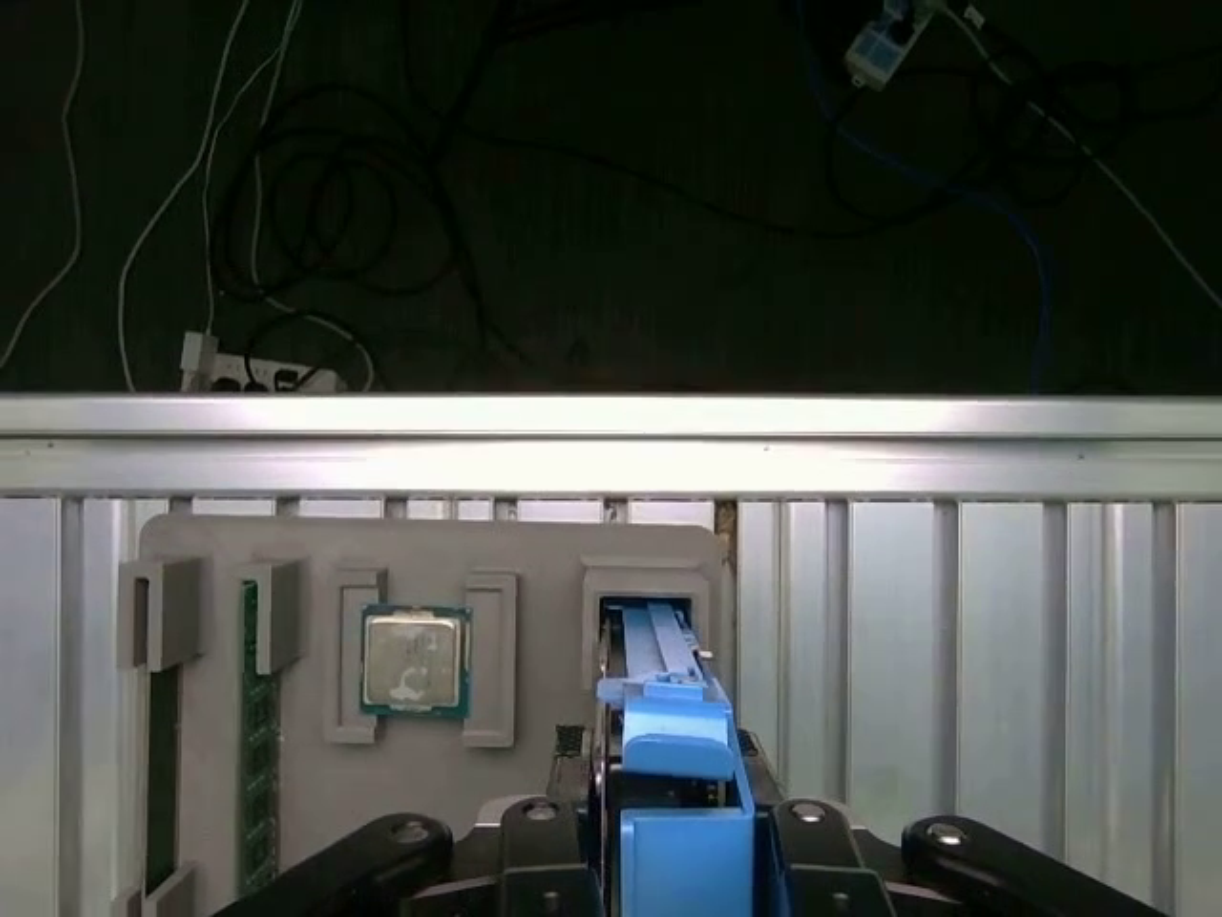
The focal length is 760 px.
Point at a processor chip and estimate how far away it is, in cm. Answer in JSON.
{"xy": [415, 660], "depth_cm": 25.8}
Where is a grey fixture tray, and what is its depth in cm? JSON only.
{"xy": [514, 545], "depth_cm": 27.0}
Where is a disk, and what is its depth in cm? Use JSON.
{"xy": [661, 660], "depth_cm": 17.5}
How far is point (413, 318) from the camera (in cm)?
112.4
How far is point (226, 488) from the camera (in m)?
0.28
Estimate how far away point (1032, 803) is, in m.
0.28
